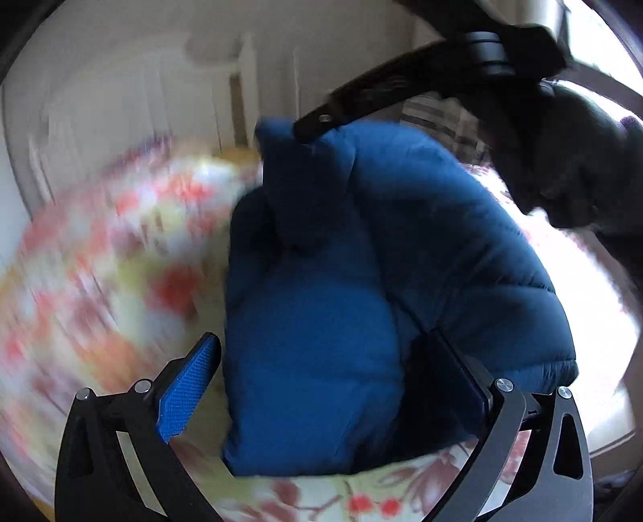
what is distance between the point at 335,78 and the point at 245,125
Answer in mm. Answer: about 467mm
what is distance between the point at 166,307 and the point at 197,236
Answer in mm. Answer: about 121mm
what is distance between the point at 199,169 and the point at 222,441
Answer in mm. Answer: about 481mm
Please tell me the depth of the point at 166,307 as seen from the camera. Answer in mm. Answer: about 227mm
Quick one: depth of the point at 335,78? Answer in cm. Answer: about 90cm
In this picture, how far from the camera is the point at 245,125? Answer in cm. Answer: about 96cm
